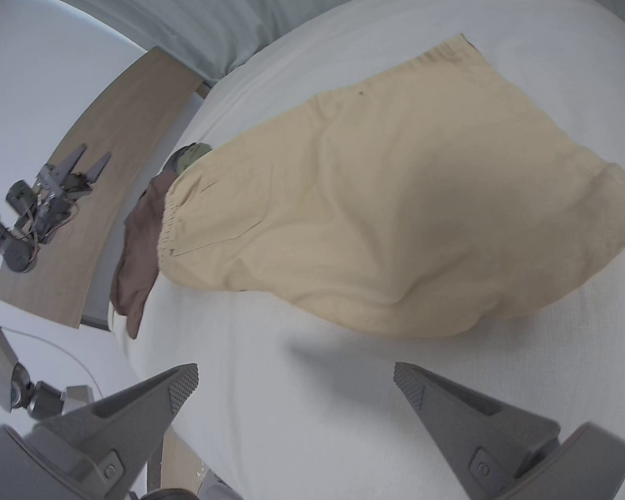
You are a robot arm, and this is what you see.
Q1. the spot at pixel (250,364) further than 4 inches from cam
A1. yes

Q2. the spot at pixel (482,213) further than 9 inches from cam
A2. no

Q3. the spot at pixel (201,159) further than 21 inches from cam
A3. no

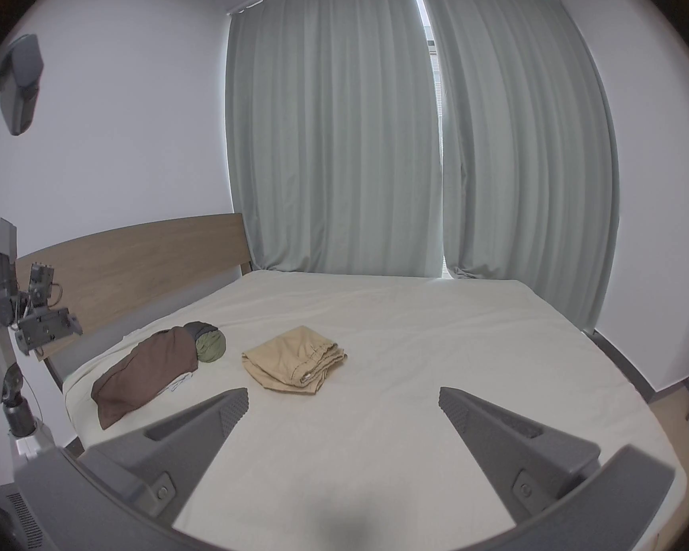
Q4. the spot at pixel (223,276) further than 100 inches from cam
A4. no

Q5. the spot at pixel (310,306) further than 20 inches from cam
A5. yes

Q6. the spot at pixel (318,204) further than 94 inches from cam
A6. no

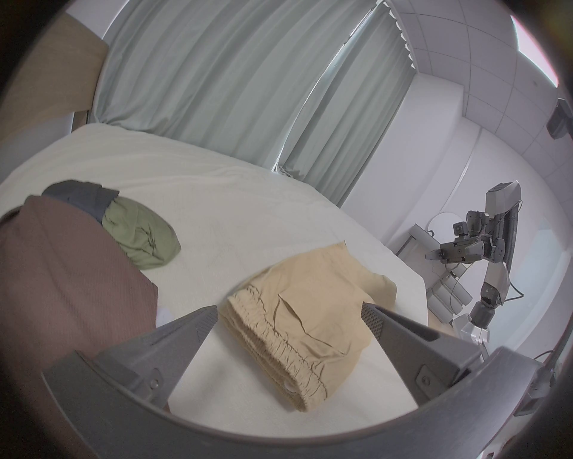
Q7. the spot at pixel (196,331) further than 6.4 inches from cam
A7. no

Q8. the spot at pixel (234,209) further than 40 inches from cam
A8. no

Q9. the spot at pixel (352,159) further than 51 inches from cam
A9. yes

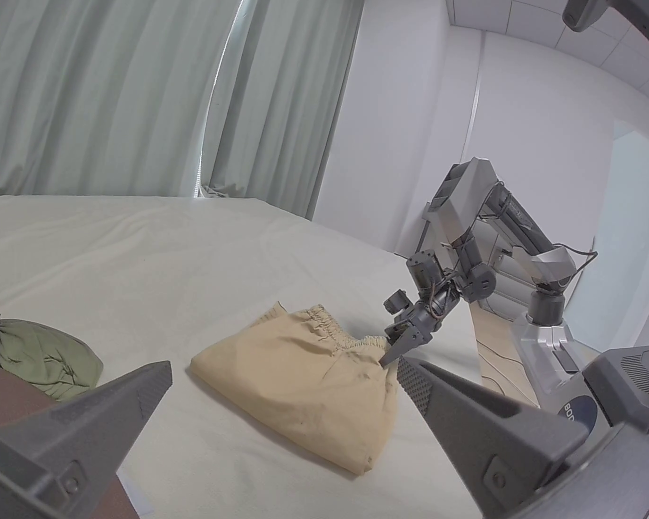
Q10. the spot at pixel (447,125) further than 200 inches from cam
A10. no

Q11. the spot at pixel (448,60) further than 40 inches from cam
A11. yes

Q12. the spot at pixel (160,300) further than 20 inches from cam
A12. no

